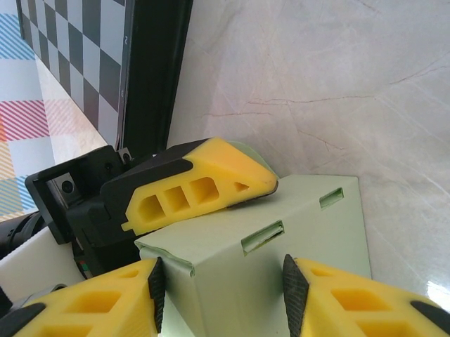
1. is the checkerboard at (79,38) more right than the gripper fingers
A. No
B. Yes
A. No
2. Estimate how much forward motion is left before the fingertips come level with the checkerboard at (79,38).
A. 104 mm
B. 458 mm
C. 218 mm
C. 218 mm
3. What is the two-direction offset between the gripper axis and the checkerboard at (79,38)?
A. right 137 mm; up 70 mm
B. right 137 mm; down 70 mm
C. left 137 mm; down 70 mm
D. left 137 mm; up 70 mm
D. left 137 mm; up 70 mm
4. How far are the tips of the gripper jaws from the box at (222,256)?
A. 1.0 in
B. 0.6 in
B. 0.6 in
